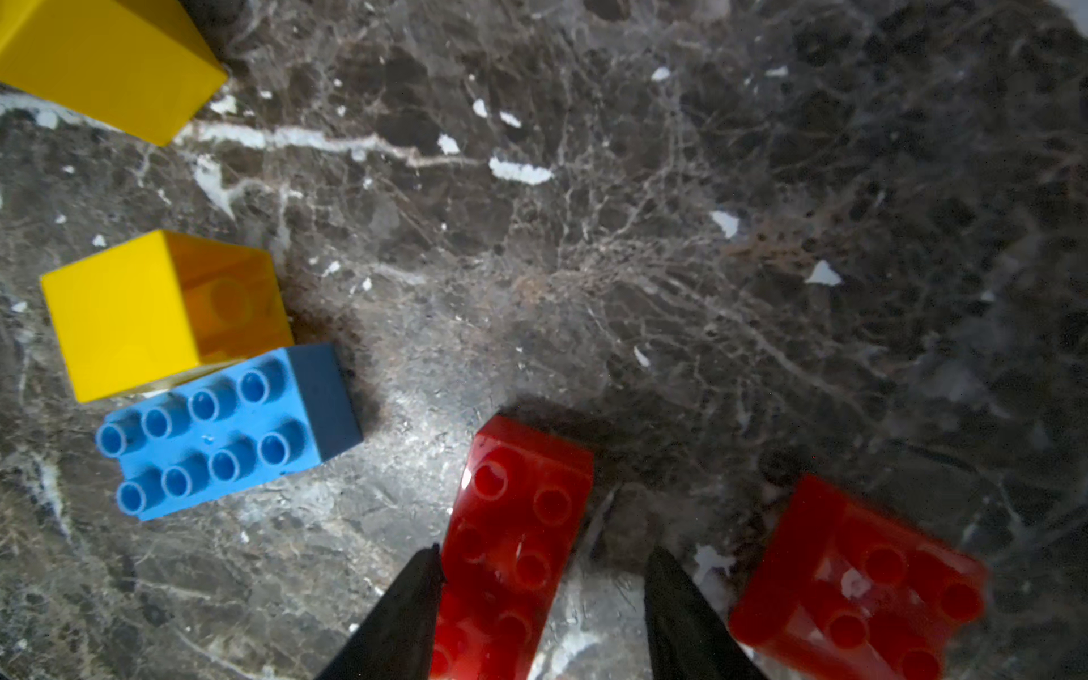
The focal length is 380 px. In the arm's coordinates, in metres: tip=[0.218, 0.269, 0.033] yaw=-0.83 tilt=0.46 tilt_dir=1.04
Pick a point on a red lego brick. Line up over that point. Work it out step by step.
Red lego brick: at (517, 530)
Where the gripper would land: (541, 567)
Gap right in the picture ≈ -0.006 m
Gap up in the picture ≈ 0.010 m
Picture right, in the arm's axes = (cos(yaw), sin(yaw)) = (cos(-0.83), sin(-0.83)) = (0.675, -0.738)
Picture up, in the arm's axes = (-sin(yaw), cos(yaw)) = (0.738, 0.675)
Move = gap right * picture right + gap up * picture up = -0.006 * (0.675, -0.738) + 0.010 * (0.738, 0.675) = (0.003, 0.011) m
New position = tip + move = (0.218, 0.269) + (0.003, 0.011) = (0.221, 0.280) m
Length of the move = sqrt(0.003^2 + 0.011^2) = 0.011 m
Lined up before the move (within 0.02 m)? 0.011 < 0.02, so yes
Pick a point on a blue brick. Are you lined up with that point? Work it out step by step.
Blue brick: at (230, 429)
Where the gripper would land: (541, 567)
Gap right in the picture ≈ -0.088 m
Gap up in the picture ≈ 0.029 m
Picture right, in the arm's axes = (cos(yaw), sin(yaw)) = (cos(-0.83), sin(-0.83)) = (0.675, -0.738)
Picture up, in the arm's axes = (-sin(yaw), cos(yaw)) = (0.738, 0.675)
Move = gap right * picture right + gap up * picture up = -0.088 * (0.675, -0.738) + 0.029 * (0.738, 0.675) = (-0.038, 0.085) m
New position = tip + move = (0.218, 0.269) + (-0.038, 0.085) = (0.180, 0.354) m
Length of the move = sqrt((-0.038)^2 + 0.085^2) = 0.093 m
Lined up (within 0.02 m)? 0.093 >= 0.02, so no
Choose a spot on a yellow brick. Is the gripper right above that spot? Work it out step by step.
Yellow brick: at (159, 312)
Where the gripper would land: (541, 567)
Gap right in the picture ≈ -0.091 m
Gap up in the picture ≈ 0.059 m
Picture right, in the arm's axes = (cos(yaw), sin(yaw)) = (cos(-0.83), sin(-0.83)) = (0.675, -0.738)
Picture up, in the arm's axes = (-sin(yaw), cos(yaw)) = (0.738, 0.675)
Move = gap right * picture right + gap up * picture up = -0.091 * (0.675, -0.738) + 0.059 * (0.738, 0.675) = (-0.018, 0.107) m
New position = tip + move = (0.218, 0.269) + (-0.018, 0.107) = (0.200, 0.376) m
Length of the move = sqrt((-0.018)^2 + 0.107^2) = 0.109 m
Lined up (within 0.02 m)? 0.109 >= 0.02, so no
